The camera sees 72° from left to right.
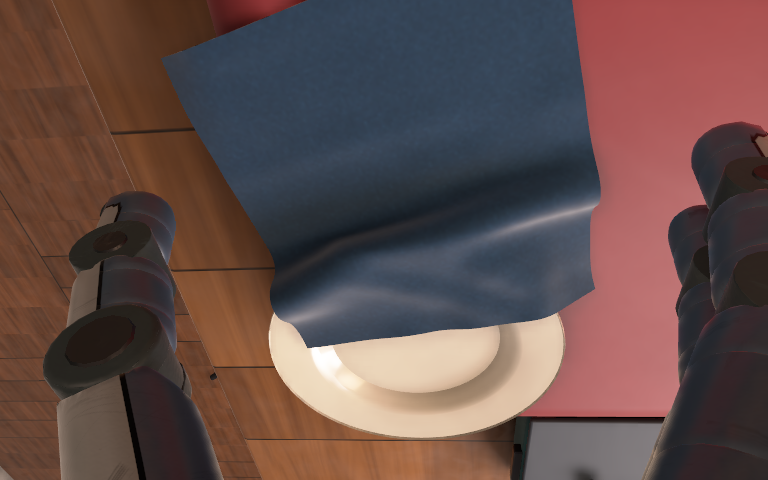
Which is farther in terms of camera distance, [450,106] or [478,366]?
[478,366]

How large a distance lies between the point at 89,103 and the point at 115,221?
4.191 ft

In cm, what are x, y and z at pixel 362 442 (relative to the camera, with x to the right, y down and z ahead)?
(-2.3, 21.4, 55.6)

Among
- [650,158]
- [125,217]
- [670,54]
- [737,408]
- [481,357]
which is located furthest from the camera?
[481,357]

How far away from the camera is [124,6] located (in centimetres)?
29.7

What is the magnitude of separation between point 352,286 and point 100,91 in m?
0.205

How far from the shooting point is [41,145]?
126.5cm

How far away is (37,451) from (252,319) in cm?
230.3

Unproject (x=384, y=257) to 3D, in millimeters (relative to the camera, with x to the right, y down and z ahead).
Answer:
(0, 9, 271)

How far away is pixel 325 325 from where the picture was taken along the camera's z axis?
308mm

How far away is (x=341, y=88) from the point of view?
0.786ft

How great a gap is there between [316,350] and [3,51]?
120.4 centimetres

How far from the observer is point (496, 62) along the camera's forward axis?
0.228 m

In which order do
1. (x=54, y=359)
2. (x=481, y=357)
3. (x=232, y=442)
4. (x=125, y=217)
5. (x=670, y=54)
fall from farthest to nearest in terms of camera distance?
(x=232, y=442) → (x=481, y=357) → (x=670, y=54) → (x=125, y=217) → (x=54, y=359)

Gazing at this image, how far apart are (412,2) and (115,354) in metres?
0.186

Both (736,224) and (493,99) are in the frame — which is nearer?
(736,224)

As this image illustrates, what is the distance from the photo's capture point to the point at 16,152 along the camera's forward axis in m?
1.281

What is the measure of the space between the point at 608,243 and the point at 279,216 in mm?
179

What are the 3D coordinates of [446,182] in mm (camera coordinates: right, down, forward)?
(32, -29, 266)

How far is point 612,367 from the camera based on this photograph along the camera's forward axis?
34.6cm

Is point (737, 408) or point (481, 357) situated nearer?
point (737, 408)

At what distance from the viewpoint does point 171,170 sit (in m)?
0.362

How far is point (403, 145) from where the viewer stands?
0.837ft
